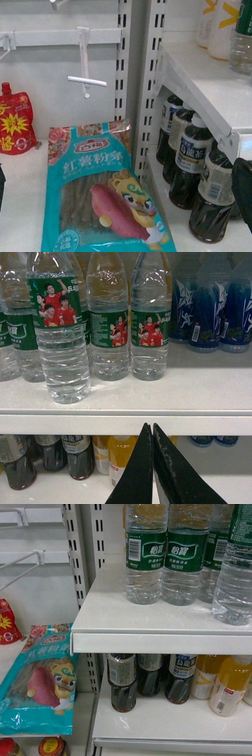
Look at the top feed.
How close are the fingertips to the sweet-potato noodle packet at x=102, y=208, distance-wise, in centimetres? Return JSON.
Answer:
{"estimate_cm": 36.9}
